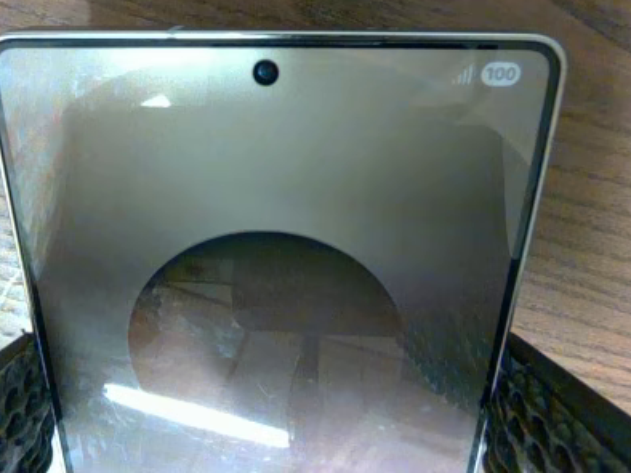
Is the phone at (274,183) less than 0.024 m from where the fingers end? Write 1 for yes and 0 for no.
0
